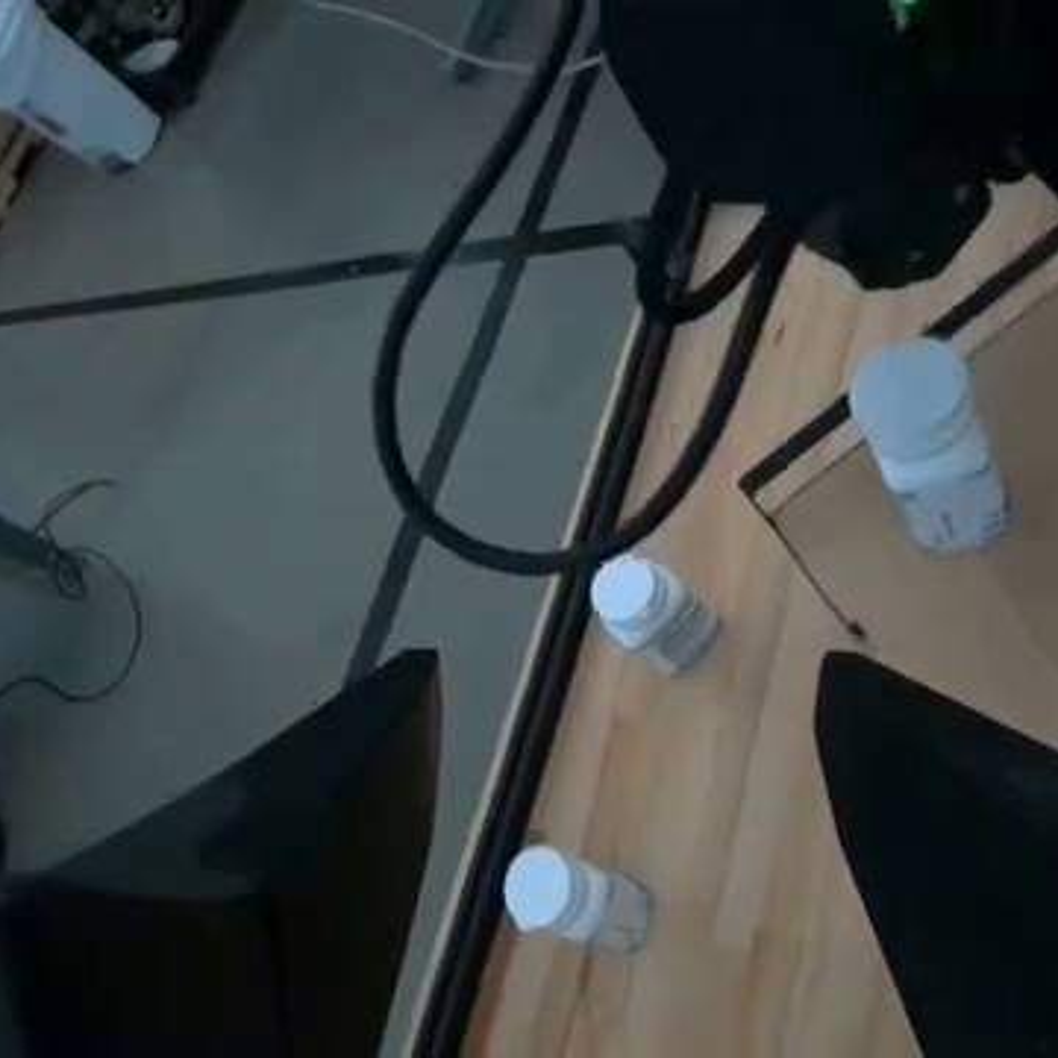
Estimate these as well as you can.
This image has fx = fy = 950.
A gripper starting at the camera moves straight at a fixed speed. Which of the white bottle near x=915, y=401 or the white cap near x=542, y=891 takes less time to reach?
the white bottle
Should I tell a person facing the camera to turn to their right from the white bottle near x=915, y=401 to find the white cap near x=542, y=891?
yes
Pulling a blind down over this picture from the top, which disappears first: the white cap near x=542, y=891 or the white bottle near x=915, y=401?
the white bottle
If this photo were rotated 90 degrees counterclockwise, would the white bottle near x=915, y=401 end up nearer the bottom or top?
top
